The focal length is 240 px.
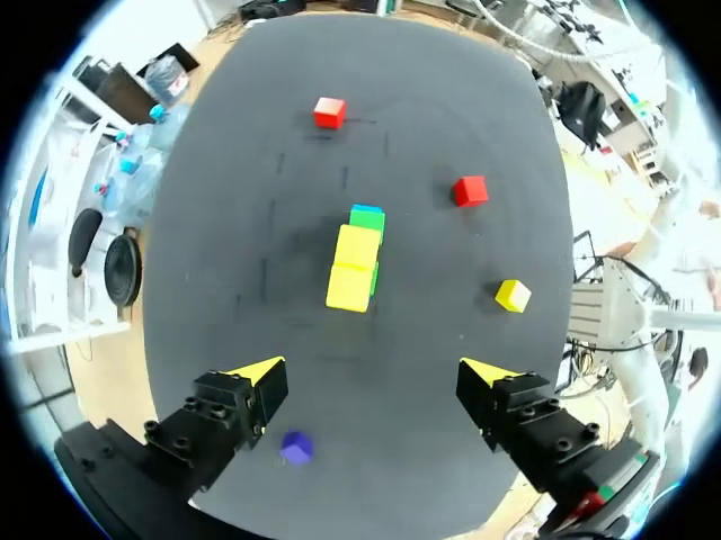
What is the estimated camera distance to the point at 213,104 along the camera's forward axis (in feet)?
0.815

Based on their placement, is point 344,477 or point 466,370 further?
point 344,477

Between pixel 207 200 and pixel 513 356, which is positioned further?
pixel 513 356

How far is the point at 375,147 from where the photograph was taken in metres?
0.270

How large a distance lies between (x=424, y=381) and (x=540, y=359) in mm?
198

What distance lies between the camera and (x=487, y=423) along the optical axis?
0.224 ft

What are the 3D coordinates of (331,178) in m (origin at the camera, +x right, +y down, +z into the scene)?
(-0.047, -0.116, 0.264)

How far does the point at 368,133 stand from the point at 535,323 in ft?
1.166

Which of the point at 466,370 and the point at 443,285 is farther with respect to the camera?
the point at 443,285

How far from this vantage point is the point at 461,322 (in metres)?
0.273

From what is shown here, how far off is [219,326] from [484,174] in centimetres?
40.5

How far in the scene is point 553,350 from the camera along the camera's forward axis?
0.287 m

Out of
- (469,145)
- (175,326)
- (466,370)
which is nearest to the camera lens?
(466,370)

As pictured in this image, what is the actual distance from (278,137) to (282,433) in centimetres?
39.3

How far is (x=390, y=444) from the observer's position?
0.851ft

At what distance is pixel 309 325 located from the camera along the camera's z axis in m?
0.257

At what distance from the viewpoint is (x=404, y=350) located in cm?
26.6

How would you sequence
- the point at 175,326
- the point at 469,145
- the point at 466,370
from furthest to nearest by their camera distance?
1. the point at 469,145
2. the point at 175,326
3. the point at 466,370

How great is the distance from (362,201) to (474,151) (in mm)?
185

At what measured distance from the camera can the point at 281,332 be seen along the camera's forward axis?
25.4cm

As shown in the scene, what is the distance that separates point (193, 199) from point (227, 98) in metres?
0.186

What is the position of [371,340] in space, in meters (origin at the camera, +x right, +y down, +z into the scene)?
(0.000, 0.074, 0.263)

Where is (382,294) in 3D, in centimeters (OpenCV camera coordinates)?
(1.3, 2.1, 26.5)
